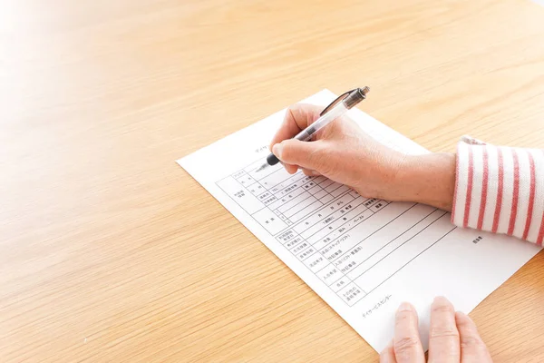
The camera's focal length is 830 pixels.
Q1. the pen clip at (336, 102) or the spot at pixel (32, 80) nearer to camera
[A] the pen clip at (336, 102)
[B] the spot at pixel (32, 80)
A1. A

Q2. Do you think the spot at pixel (461, 95) or the paper form at (354, 231) is closer to the camera?
[A] the spot at pixel (461, 95)
[B] the paper form at (354, 231)
A2. B

Q3. Would you say the ballpoint pen at (325, 118) lies more than 1m from where the camera is?
[A] Yes
[B] No
A3. B

Q4. How much distance separates the camera from the spot at pixel (59, 283)?
[A] 1.112m
[B] 0.718m
A4. B

Q5. From the viewpoint of this shot, is the spot at pixel (121, 15) under 0.6m away?
[A] No
[B] Yes
A5. A

